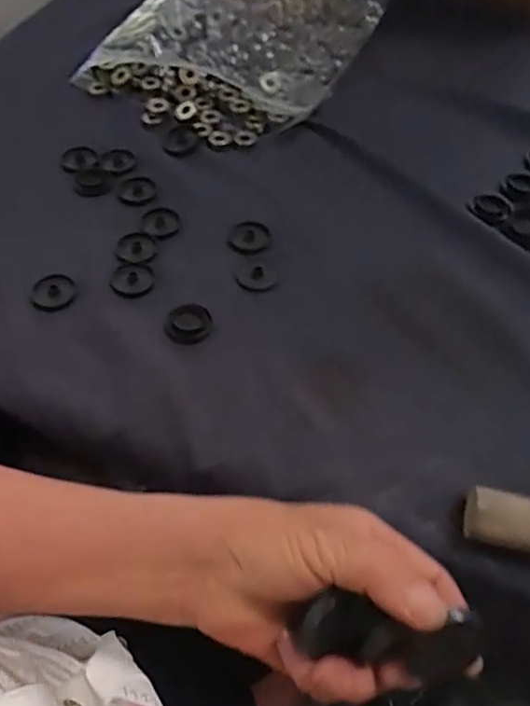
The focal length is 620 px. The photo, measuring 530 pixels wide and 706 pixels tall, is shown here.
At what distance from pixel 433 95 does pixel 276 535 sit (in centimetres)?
57.6

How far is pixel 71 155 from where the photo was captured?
585 millimetres

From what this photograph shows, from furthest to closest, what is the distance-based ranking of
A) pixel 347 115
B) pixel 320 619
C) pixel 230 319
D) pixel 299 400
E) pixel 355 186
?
1. pixel 347 115
2. pixel 355 186
3. pixel 230 319
4. pixel 299 400
5. pixel 320 619

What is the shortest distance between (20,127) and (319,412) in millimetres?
454

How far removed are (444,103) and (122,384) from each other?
1.563 feet

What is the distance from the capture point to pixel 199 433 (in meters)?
0.40

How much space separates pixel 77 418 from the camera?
404 millimetres

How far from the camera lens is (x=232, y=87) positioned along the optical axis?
0.65 metres

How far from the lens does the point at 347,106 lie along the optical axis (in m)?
0.64

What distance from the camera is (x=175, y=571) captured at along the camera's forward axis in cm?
26.0

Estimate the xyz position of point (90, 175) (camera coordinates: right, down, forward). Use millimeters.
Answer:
(-161, -162, 564)

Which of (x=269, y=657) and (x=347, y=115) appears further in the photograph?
(x=347, y=115)

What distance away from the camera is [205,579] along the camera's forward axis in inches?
10.13

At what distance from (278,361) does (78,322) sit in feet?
0.50

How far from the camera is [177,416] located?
1.329ft

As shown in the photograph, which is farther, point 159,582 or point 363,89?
point 363,89

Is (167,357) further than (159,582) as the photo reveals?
Yes

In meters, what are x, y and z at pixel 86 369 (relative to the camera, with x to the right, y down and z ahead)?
(-0.125, 0.012, 0.421)

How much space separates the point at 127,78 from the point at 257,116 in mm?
151

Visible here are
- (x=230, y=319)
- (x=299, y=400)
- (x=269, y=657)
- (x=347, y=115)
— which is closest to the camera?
(x=269, y=657)

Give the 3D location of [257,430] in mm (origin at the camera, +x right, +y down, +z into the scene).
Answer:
(-6, 50, 397)

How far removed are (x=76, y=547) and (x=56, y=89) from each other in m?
0.56

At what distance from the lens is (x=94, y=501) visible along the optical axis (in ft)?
0.92
